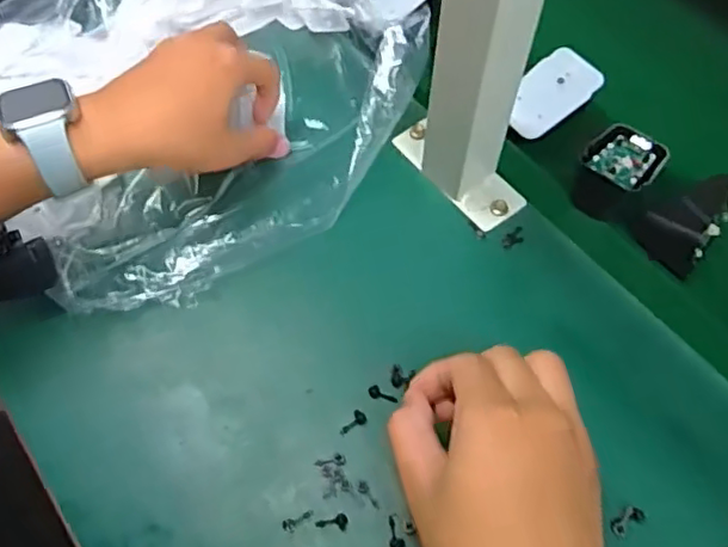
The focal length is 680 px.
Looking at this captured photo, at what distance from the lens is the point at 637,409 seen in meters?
0.403

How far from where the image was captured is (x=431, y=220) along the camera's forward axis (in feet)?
1.545

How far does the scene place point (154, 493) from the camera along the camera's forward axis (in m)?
0.382

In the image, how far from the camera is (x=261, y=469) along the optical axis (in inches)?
15.20

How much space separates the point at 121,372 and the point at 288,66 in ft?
0.875

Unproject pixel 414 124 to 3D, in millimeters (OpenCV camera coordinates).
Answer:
(36, -110, 504)

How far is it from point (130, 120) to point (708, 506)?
1.248ft

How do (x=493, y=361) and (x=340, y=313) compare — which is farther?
(x=340, y=313)

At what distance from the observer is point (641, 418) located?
401 mm

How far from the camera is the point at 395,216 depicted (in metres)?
0.473

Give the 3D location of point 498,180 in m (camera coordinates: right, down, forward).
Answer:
(0.092, -0.065, 0.480)

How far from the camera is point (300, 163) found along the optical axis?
1.583ft

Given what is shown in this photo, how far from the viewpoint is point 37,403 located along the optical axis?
40.7 centimetres

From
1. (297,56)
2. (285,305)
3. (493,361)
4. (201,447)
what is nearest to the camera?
(493,361)

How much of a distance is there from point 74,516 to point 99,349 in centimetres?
10.0

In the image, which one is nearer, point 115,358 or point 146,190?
point 115,358

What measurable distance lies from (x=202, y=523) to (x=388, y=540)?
102mm

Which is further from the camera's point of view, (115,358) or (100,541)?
(115,358)

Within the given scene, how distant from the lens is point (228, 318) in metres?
0.431

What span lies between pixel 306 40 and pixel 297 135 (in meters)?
0.096

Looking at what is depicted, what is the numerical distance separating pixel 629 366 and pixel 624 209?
0.110 metres

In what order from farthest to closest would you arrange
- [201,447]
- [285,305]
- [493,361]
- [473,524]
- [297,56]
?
[297,56] → [285,305] → [201,447] → [493,361] → [473,524]

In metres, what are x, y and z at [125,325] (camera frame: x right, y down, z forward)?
(-0.154, 0.033, 0.431)
